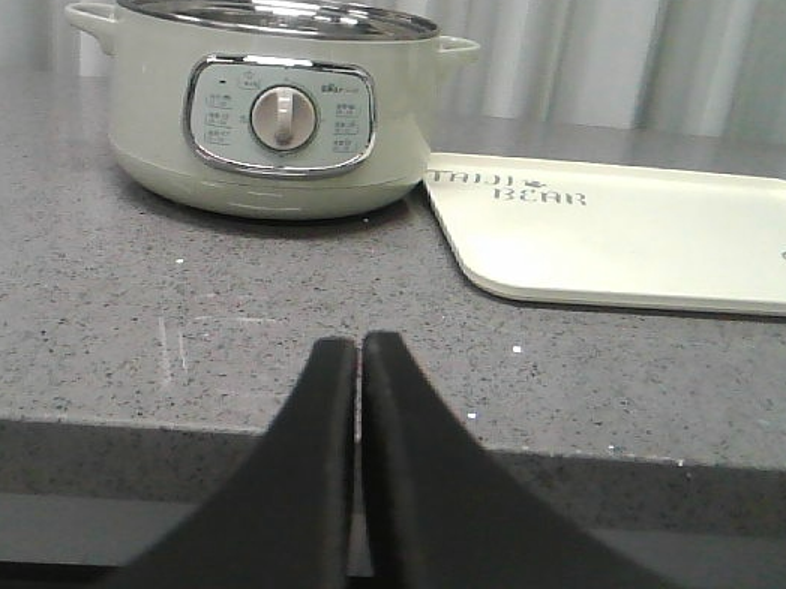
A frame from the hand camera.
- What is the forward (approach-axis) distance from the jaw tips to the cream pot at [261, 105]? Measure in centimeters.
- 32.9 cm
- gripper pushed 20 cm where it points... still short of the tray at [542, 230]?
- yes
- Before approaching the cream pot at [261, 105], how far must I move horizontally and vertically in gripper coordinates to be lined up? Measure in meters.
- left 0.049 m and down 0.039 m
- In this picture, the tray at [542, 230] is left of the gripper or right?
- right
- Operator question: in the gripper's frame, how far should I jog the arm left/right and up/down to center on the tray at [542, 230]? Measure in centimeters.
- right 14.0 cm and down 14.4 cm
